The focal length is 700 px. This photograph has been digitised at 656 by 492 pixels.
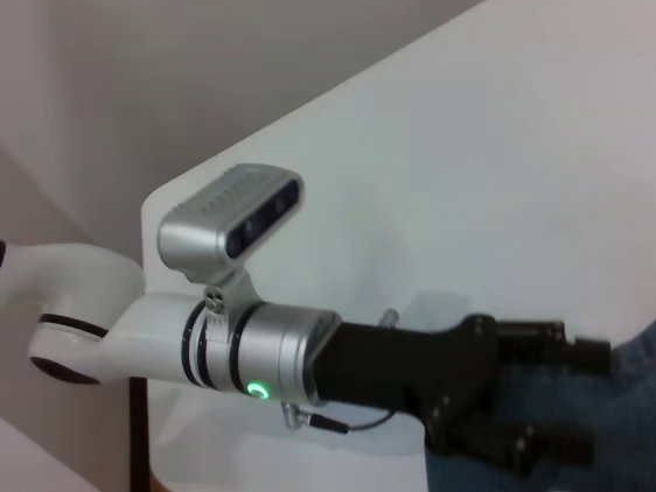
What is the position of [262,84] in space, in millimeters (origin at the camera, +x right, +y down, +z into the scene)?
(-110, -271, 1192)

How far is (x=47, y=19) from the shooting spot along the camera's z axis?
1.083m

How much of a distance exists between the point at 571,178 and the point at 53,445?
1.039m

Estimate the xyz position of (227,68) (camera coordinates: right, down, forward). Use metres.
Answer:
(-0.166, -0.293, 1.171)

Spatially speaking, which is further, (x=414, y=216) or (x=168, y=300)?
(x=414, y=216)

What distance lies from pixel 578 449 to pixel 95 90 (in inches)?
41.32

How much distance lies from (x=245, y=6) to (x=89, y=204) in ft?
1.638

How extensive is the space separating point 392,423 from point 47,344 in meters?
0.220

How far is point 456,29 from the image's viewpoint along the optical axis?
77.6 centimetres

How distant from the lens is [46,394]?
128.5 cm

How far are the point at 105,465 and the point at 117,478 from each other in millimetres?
42

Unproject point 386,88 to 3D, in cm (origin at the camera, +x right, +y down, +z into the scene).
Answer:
(6.3, -17.0, 75.8)

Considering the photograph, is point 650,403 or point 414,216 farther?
point 414,216

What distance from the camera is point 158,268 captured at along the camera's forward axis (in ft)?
2.316

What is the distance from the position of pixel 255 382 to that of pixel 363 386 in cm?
6.2

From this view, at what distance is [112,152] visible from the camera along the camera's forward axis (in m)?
1.281

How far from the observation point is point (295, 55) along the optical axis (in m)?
1.150

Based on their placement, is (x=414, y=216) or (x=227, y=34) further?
(x=227, y=34)

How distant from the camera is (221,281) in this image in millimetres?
380

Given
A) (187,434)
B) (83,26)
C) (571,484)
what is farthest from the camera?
(83,26)

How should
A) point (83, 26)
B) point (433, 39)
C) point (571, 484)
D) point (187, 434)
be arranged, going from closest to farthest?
1. point (571, 484)
2. point (187, 434)
3. point (433, 39)
4. point (83, 26)

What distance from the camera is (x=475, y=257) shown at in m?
0.527

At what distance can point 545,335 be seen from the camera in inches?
15.19
